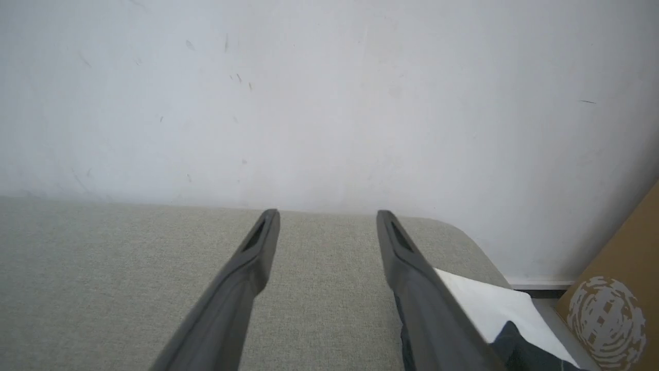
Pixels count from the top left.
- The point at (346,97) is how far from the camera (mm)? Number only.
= 471
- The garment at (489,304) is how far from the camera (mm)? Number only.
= 309
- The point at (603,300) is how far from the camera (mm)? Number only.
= 591
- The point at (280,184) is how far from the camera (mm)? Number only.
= 566
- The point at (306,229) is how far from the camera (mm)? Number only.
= 411
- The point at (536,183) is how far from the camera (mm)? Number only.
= 566
